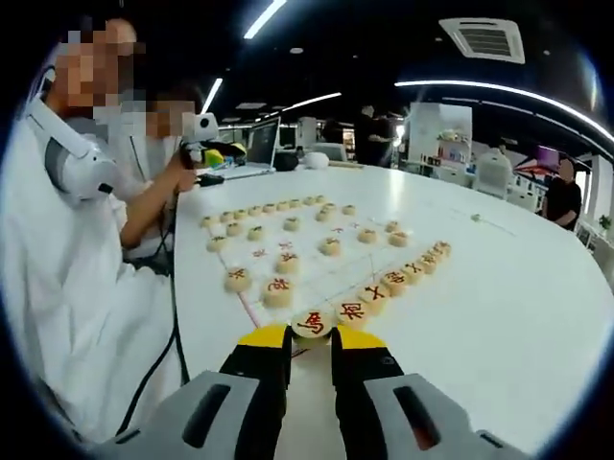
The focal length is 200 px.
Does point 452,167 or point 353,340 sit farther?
point 452,167

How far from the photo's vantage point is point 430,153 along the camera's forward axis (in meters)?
3.52

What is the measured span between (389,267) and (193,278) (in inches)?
8.38

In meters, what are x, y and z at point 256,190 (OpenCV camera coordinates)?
(-0.156, -0.123, 0.567)

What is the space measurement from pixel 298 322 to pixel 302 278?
88 mm

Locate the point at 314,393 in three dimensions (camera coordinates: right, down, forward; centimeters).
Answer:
(0.2, 9.4, 9.1)

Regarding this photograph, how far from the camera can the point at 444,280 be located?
0.18 meters

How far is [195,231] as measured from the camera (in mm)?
300

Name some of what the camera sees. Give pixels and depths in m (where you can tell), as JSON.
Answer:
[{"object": "cable", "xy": [163, 354]}, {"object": "laptop", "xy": [262, 146], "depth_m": 0.920}, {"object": "red character", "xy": [314, 324], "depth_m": 0.109}, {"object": "chessboard", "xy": [309, 277], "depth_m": 0.199}]

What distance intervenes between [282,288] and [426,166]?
11.967 ft

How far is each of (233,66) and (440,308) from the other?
4419mm

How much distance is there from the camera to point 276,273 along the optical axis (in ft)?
0.67

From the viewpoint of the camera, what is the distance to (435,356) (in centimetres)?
10.5

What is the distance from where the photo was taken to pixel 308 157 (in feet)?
3.33

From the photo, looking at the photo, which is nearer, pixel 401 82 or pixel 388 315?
pixel 388 315

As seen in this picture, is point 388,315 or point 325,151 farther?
point 325,151

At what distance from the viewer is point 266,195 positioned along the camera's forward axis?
51.2 centimetres

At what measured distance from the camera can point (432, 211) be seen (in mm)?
407
